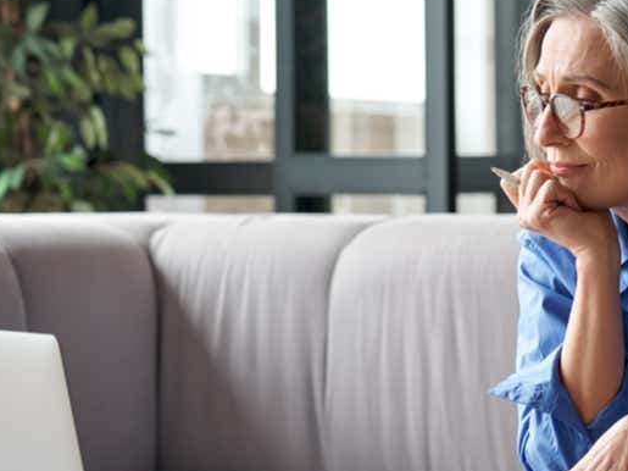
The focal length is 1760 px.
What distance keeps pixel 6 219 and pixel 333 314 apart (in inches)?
23.6

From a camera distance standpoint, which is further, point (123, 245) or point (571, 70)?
point (123, 245)

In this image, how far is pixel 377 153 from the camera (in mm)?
4087

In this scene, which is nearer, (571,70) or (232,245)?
(571,70)

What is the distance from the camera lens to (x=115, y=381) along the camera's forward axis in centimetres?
311

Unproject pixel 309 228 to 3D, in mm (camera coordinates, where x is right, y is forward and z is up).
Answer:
(-9, 3173, 12)

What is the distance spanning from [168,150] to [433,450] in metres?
1.80

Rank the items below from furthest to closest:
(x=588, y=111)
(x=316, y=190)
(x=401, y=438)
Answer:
(x=316, y=190), (x=401, y=438), (x=588, y=111)

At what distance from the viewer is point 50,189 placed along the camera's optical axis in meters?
4.37

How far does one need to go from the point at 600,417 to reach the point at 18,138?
2872mm

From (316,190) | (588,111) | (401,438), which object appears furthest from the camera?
(316,190)

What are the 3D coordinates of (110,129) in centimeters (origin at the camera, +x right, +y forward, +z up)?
(-52, 458, 27)

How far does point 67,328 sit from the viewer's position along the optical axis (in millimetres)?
3030

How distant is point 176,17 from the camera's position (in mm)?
4580

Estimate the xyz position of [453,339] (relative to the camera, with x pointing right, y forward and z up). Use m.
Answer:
(0.23, 2.92, -0.17)

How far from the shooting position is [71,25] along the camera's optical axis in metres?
4.50

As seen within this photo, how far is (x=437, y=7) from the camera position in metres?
3.94

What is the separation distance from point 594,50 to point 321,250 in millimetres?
1389

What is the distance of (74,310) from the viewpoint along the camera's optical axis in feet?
10.0

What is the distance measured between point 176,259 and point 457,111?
1.07 meters

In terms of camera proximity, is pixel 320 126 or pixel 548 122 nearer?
pixel 548 122

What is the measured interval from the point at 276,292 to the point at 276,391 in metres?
0.17

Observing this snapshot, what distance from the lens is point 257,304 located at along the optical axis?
313 cm
